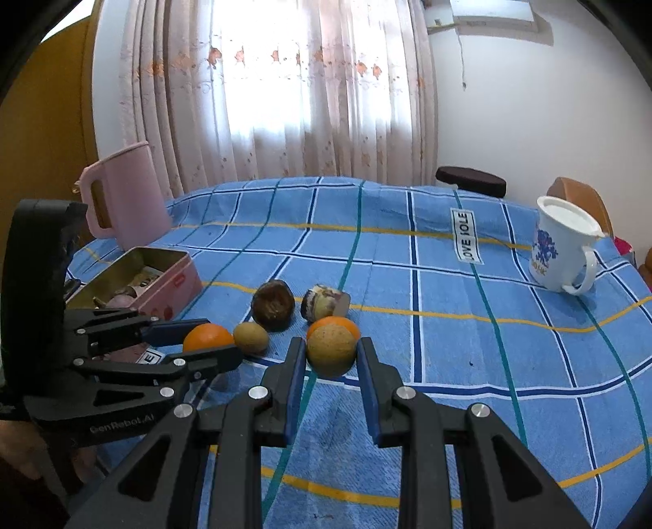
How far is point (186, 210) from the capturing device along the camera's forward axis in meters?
0.486

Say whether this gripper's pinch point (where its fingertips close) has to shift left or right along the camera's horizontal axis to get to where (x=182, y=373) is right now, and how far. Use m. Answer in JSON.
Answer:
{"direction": "left", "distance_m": 0.077}

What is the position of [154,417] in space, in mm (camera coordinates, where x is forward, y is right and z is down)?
(75, -74, 58)

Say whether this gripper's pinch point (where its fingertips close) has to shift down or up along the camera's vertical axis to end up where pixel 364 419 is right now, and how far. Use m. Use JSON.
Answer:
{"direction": "down", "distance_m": 0.052}

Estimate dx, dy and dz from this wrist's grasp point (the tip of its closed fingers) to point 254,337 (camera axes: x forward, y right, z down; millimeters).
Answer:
(54, -58, 8)

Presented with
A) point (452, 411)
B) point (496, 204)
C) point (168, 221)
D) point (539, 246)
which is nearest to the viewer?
point (452, 411)

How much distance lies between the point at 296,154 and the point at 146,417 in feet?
4.609

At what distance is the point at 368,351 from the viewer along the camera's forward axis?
10.5 centimetres

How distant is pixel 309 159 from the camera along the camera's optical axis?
4.384 feet

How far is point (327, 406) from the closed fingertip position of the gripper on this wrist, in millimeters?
52

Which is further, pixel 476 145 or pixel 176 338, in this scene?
pixel 476 145

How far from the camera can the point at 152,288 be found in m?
0.202

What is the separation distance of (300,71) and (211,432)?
1552 mm

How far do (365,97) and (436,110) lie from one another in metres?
0.976

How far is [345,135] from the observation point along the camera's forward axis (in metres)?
1.355

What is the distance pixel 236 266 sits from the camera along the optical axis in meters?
0.305

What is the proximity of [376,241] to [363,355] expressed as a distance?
0.807ft

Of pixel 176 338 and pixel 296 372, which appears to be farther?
pixel 176 338

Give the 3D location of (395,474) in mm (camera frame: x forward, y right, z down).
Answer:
(106, 37, 109)

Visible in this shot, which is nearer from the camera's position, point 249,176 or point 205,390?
point 205,390

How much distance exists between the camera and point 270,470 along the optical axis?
0.113 meters

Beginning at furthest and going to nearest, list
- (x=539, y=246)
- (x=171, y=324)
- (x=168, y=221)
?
(x=168, y=221) > (x=539, y=246) > (x=171, y=324)

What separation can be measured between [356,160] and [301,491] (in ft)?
5.559

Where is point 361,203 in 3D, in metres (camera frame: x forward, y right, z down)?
(0.362, 0.049, -0.115)

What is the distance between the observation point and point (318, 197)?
0.388 meters

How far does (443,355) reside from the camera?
171mm

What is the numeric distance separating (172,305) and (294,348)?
0.193m
